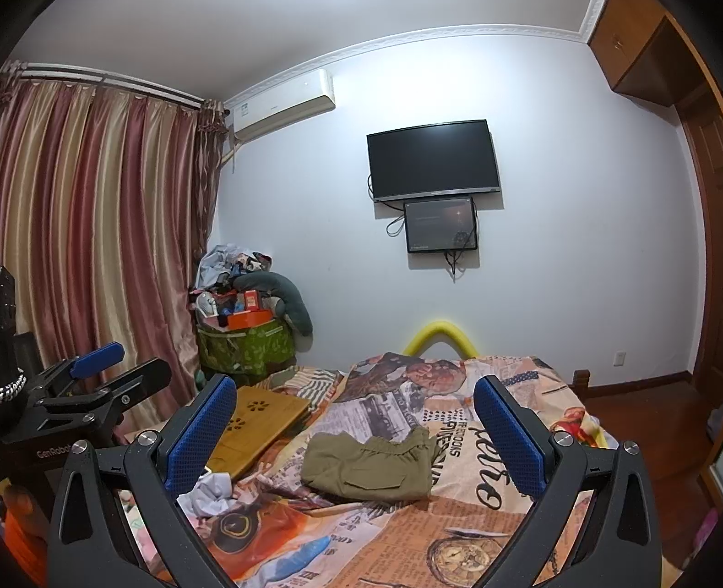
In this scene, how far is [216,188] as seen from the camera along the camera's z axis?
1.983 m

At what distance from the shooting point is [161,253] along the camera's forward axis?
1.578m

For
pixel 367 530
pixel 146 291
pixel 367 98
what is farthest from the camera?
pixel 367 98

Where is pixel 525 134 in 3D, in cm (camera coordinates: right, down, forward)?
(98.0, -95.0, 126.8)

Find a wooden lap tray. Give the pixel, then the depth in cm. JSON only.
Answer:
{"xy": [257, 427], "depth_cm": 77.8}

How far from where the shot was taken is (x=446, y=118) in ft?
4.651

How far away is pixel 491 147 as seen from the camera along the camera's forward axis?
4.303 ft

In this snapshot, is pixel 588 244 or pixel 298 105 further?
pixel 298 105

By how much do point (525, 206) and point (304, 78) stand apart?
167.1cm

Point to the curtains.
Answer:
(97, 253)

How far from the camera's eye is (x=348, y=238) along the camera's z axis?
176.2 centimetres

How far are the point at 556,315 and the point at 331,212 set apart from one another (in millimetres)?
1547

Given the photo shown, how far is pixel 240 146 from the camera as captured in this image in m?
1.960

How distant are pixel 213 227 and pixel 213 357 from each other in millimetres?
1085

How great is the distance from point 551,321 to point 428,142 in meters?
1.272

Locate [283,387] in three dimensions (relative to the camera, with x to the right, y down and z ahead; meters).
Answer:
(-0.328, 0.392, 1.109)

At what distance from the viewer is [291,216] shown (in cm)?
187.9

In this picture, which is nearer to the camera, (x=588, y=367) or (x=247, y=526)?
(x=247, y=526)

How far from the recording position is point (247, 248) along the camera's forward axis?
1.962m
